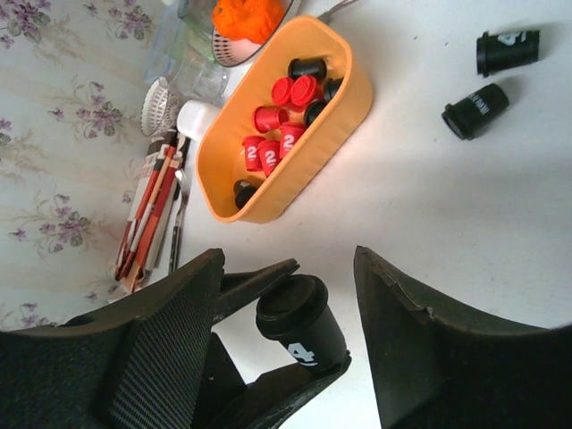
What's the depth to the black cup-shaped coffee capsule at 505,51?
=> 0.273m
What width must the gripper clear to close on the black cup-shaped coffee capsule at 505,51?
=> 0.026m
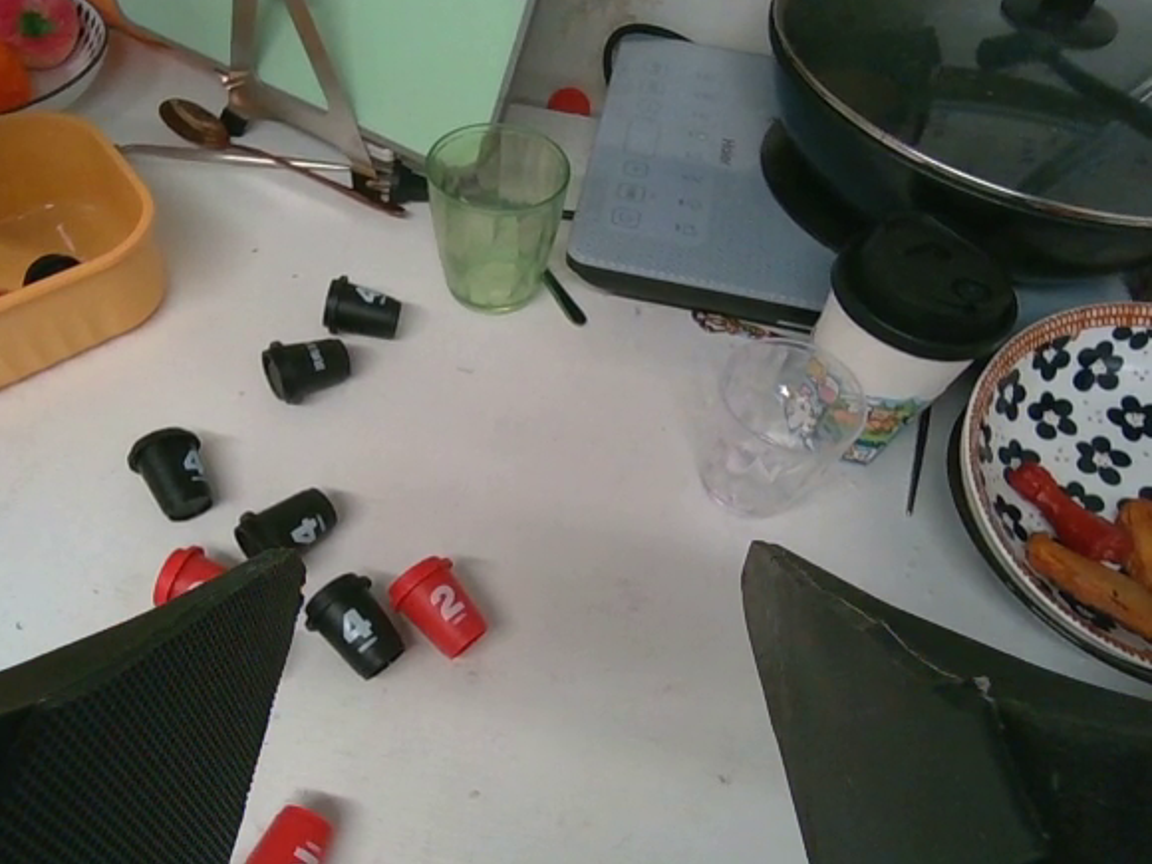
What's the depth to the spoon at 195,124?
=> 0.568m
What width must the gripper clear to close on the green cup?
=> 0.071m
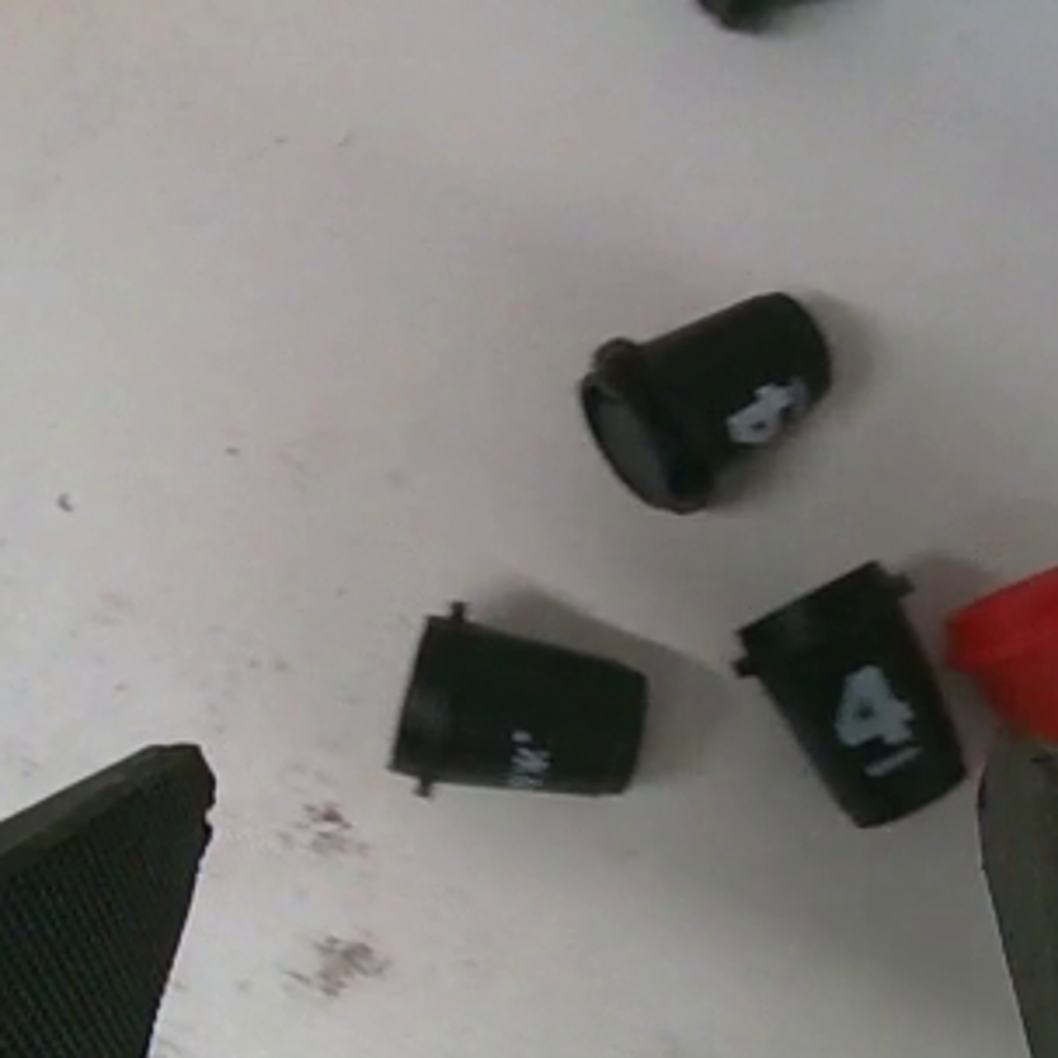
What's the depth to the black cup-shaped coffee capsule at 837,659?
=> 0.240m
